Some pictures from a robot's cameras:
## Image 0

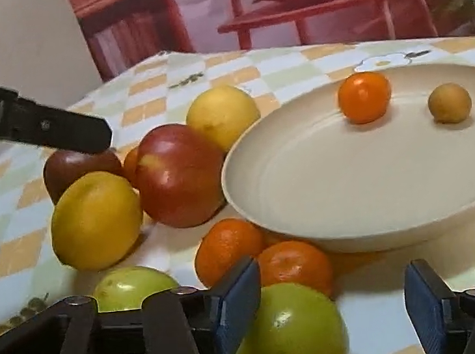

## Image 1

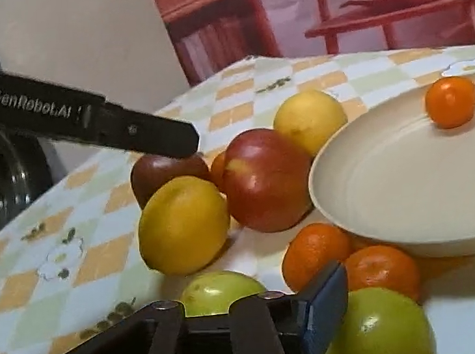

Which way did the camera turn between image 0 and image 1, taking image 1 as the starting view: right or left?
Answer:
right
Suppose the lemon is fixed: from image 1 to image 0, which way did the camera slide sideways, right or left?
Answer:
right
